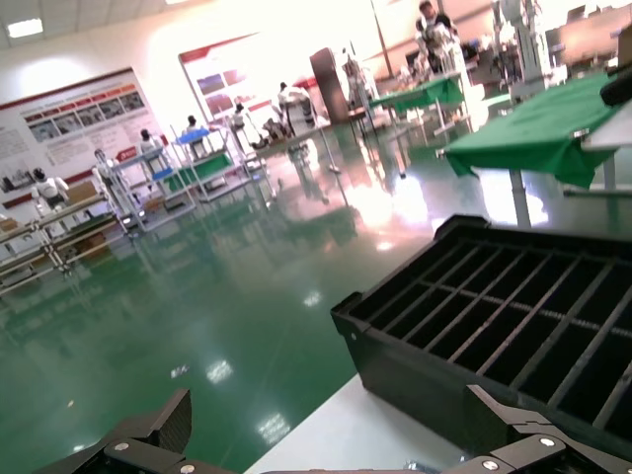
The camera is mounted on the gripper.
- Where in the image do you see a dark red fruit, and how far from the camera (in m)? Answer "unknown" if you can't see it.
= unknown
- Tell me whether the container at (494,316) is closer to the camera than the spot at pixel (66,315). (yes/no)
Answer "unknown" if you can't see it.
= yes
